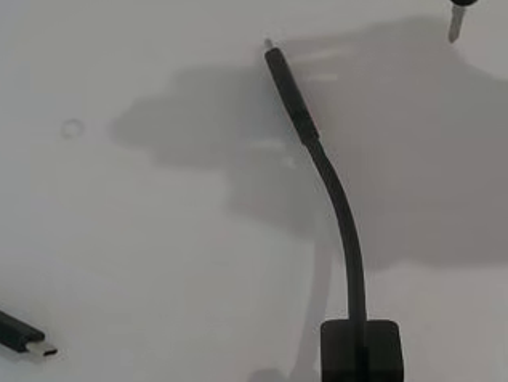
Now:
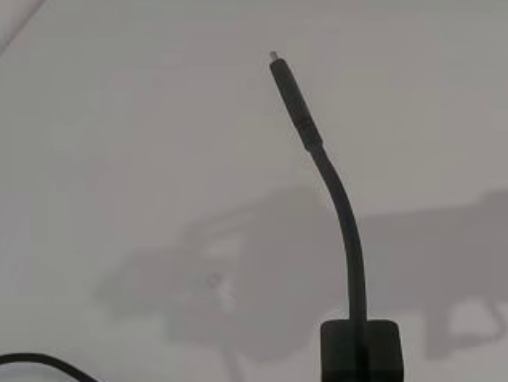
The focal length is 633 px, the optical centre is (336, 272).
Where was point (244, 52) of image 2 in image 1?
out of view
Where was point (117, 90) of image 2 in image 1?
out of view
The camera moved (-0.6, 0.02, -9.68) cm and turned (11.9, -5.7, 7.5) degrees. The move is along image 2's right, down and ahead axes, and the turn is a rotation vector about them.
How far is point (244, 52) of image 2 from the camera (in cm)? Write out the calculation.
Match in image 1: out of view, so can't triangulate
Estimated depth ≈ 43.3 cm
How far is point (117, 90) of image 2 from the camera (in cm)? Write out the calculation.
Match in image 1: out of view, so can't triangulate
Estimated depth ≈ 42.9 cm
